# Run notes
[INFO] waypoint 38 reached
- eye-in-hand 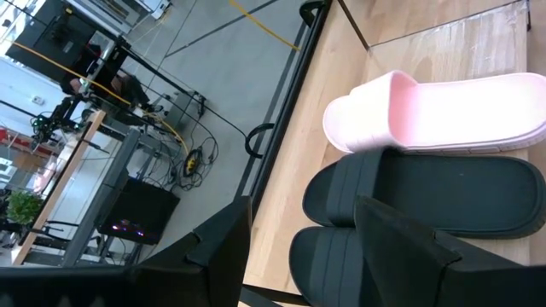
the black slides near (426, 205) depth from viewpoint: 0.27 meters.
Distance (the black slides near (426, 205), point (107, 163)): 2.91 meters.
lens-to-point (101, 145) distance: 2.56 meters.
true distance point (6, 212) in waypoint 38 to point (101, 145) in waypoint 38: 0.84 meters.
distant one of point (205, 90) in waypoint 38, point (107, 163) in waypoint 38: Point (205, 90) in waypoint 38.
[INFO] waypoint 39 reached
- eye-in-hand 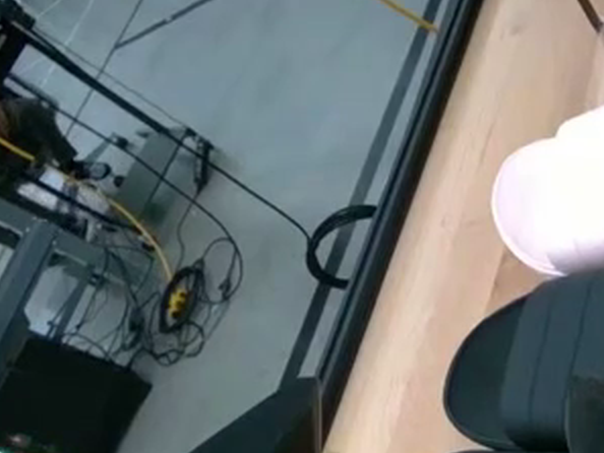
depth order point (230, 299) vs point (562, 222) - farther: Point (230, 299).
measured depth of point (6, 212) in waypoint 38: 1.98 meters.
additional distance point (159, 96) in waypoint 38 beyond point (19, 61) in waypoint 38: 1.04 meters.
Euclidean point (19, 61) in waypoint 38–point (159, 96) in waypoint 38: 1.21 meters.
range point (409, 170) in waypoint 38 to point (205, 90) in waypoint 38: 3.02 meters.
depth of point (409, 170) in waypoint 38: 0.30 meters.
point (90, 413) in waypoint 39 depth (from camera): 2.40 meters.
